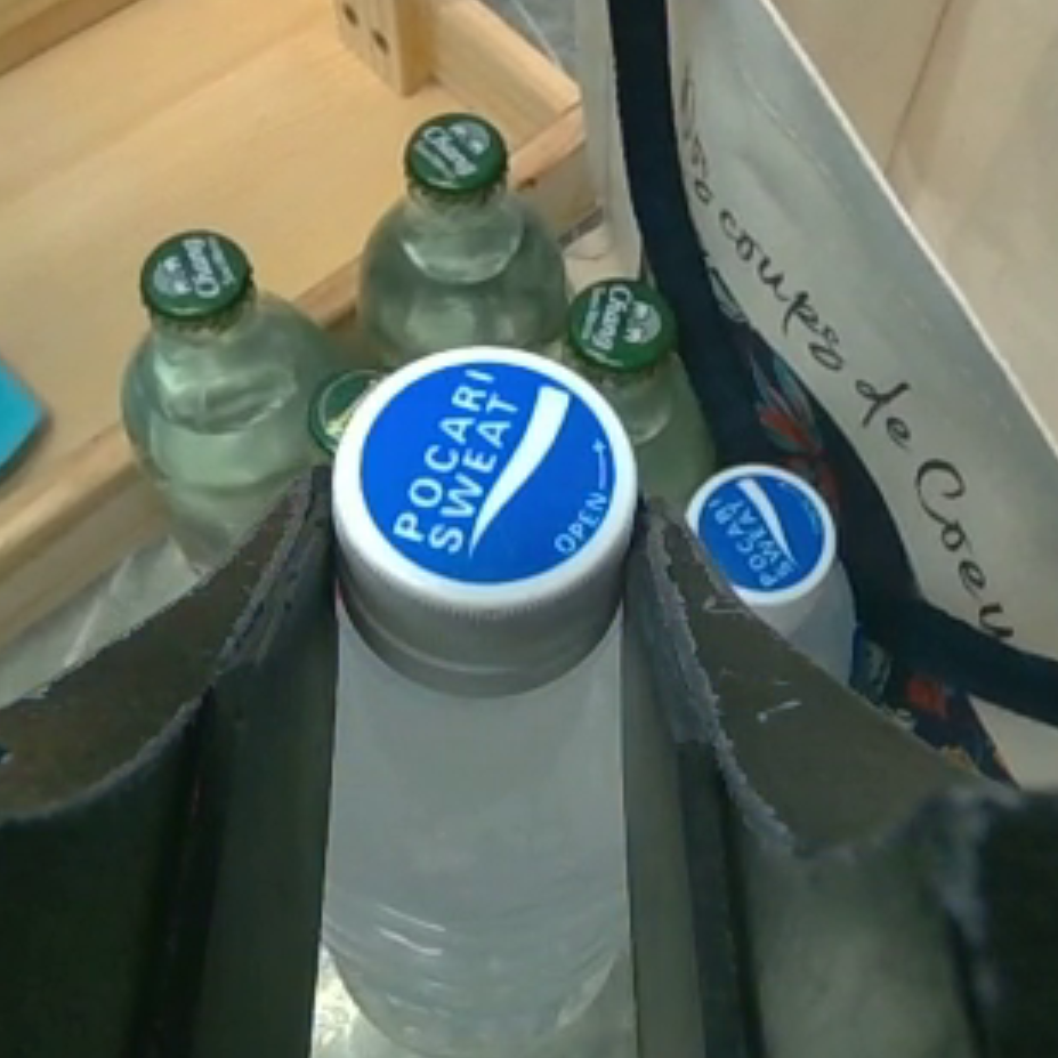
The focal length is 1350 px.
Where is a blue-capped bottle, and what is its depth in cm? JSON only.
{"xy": [481, 463], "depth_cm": 13.0}
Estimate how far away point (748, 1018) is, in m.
0.030
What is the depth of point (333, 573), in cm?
12.9
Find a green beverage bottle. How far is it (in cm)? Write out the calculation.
Position in the image: (460, 265)
Endpoints: (367, 245), (544, 228)
Apparent span = sqrt((544 - 367)^2 + (245 - 228)^2) = 178 px
Real span ≈ 5.2 cm
Depth = focal length * real span / apparent span = 1350 * 5.2 / 178 = 39.4 cm
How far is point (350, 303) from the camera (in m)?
0.466
